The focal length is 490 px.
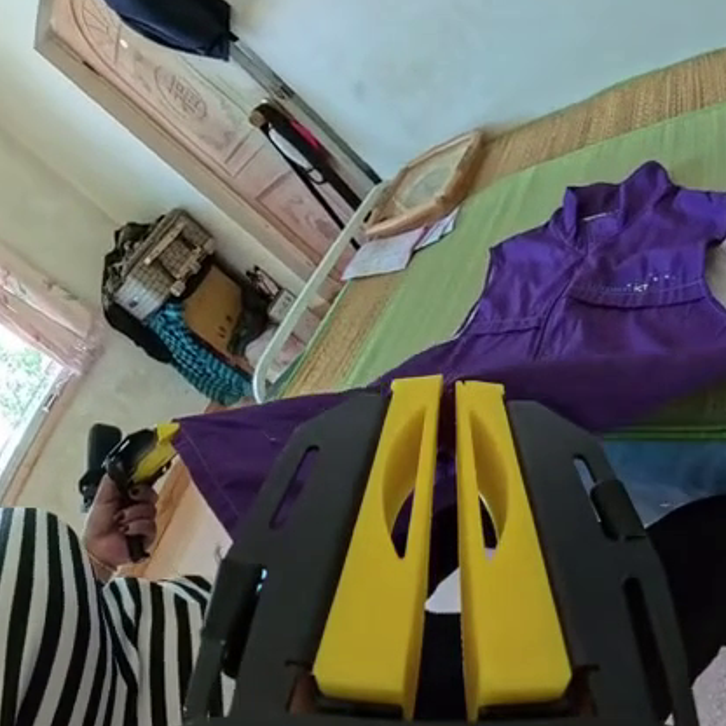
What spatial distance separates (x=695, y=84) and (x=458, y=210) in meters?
0.752

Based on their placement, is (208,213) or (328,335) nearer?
(328,335)

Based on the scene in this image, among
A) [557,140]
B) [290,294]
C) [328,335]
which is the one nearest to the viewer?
[557,140]

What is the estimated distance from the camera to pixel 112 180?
10.250 ft

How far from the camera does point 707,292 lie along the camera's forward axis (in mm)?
587

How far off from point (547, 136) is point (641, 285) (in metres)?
0.815

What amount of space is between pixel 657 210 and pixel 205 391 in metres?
3.509

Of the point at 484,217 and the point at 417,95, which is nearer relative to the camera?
the point at 484,217

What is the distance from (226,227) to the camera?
295.1 centimetres

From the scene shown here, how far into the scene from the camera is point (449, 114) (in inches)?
62.43

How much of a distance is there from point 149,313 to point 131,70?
1519 mm

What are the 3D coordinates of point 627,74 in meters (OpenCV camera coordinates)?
(0.723, -0.851, 1.142)

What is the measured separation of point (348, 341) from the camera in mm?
1421

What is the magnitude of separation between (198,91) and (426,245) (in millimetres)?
1514

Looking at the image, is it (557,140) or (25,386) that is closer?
(557,140)

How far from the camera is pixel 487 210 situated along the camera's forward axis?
1.289m

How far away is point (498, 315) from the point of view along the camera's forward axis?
0.941 metres

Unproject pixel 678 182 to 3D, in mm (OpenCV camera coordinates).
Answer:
(593, -363, 786)

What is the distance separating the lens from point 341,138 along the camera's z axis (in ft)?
6.336

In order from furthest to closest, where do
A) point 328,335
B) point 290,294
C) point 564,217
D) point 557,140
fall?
point 290,294 > point 328,335 > point 557,140 > point 564,217

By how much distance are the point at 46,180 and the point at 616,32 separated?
153.44 inches

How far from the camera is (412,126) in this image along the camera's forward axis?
1712 millimetres

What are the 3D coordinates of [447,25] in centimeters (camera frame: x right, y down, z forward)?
(22.1, -104.1, 130.1)
